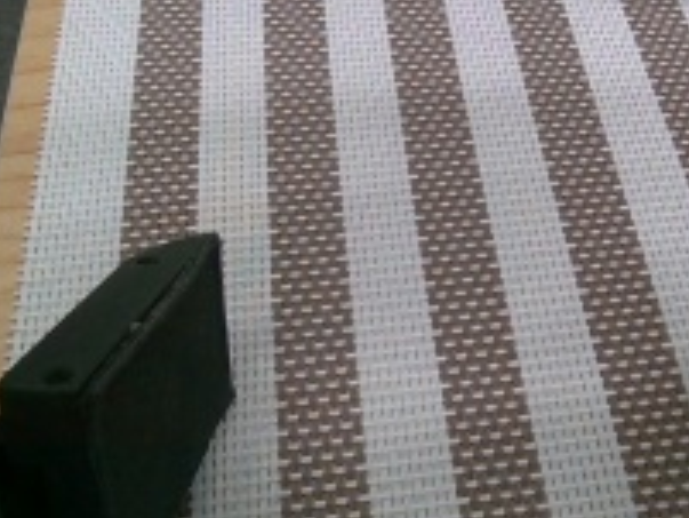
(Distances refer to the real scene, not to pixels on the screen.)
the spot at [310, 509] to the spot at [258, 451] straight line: 0.010 m
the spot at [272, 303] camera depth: 0.111 m
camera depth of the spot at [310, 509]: 0.096 m
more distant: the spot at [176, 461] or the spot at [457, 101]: The spot at [457, 101]
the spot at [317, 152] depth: 0.124 m
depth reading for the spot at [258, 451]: 0.101 m
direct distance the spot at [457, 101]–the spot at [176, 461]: 0.078 m
